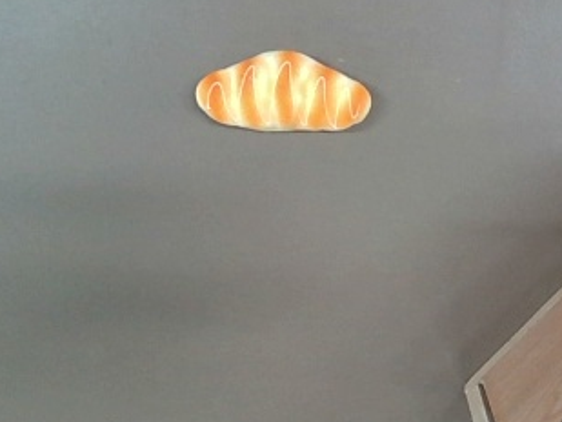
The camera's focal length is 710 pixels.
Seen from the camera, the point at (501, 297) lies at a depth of 58.4 cm.
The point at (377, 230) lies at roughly 58.8 cm from the camera.
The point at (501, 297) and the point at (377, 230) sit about 12.1 cm from each other.
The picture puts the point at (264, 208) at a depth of 59.9 cm.
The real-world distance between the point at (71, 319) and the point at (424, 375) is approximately 30.6 cm.
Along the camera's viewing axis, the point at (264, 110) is 55.9 cm out.
